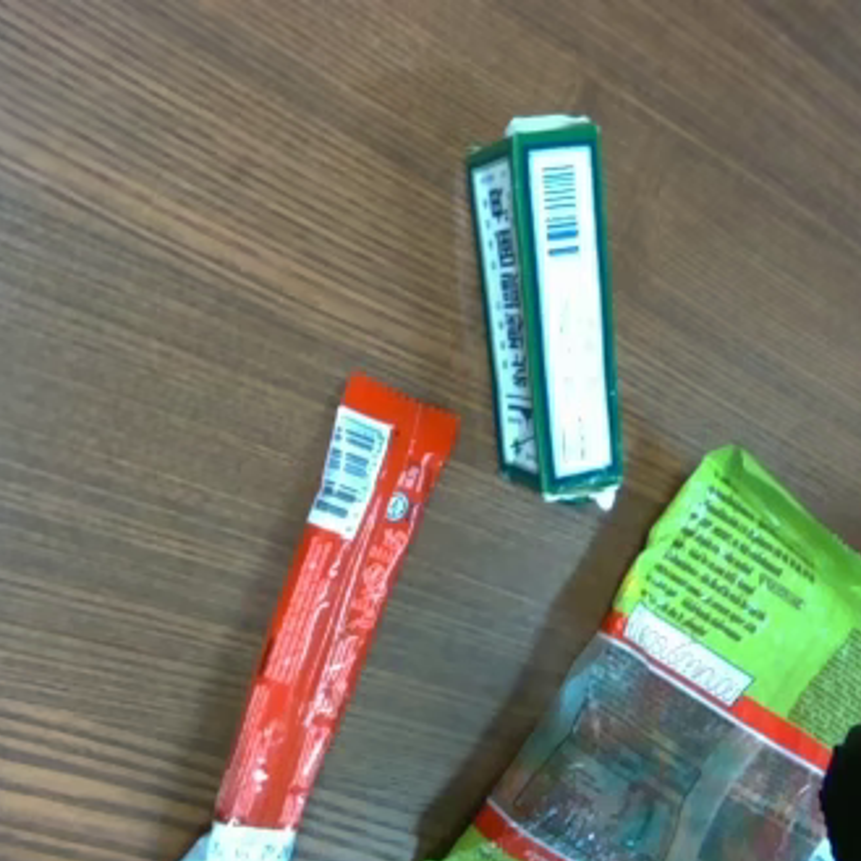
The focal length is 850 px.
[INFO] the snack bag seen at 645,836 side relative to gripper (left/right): Right.
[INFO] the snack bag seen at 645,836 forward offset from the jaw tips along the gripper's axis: 122 millimetres.
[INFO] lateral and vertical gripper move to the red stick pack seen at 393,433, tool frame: 5 millimetres left, then 22 millimetres down.
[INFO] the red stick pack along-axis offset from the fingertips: 148 millimetres.
